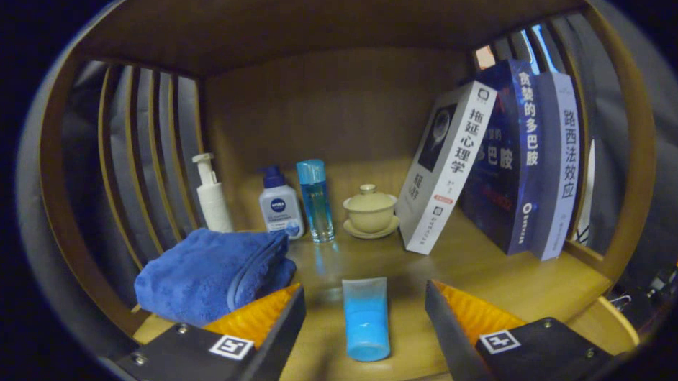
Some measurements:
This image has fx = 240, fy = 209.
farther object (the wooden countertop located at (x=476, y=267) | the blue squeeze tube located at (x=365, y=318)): wooden countertop
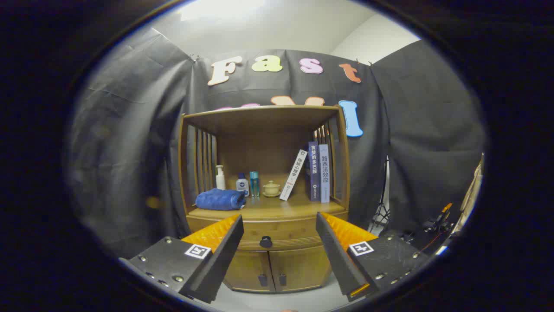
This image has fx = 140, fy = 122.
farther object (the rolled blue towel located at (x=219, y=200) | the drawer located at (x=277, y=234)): rolled blue towel
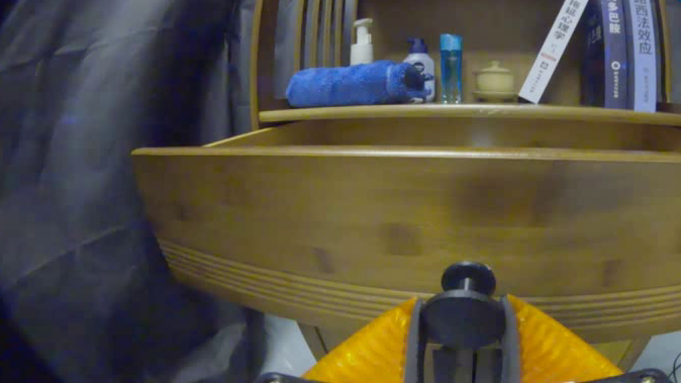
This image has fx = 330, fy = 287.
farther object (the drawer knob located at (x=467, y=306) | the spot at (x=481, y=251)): spot at (x=481, y=251)
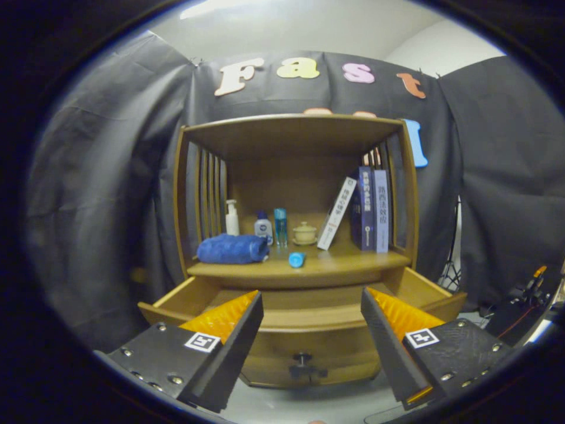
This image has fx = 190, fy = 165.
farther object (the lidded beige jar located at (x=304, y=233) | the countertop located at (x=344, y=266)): lidded beige jar
